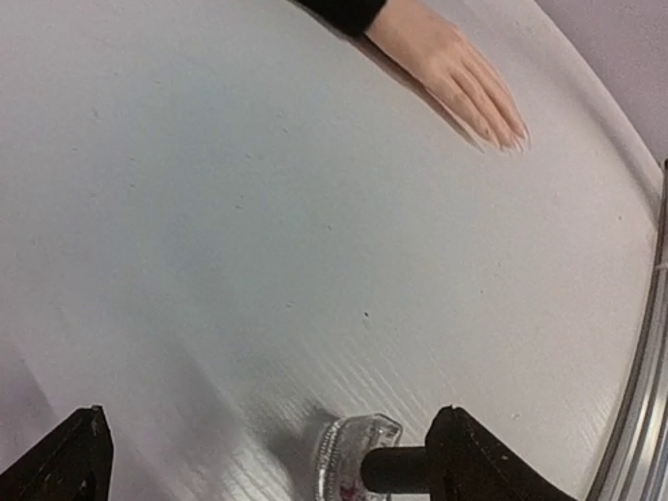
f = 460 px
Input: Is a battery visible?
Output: no
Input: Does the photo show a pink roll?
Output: no
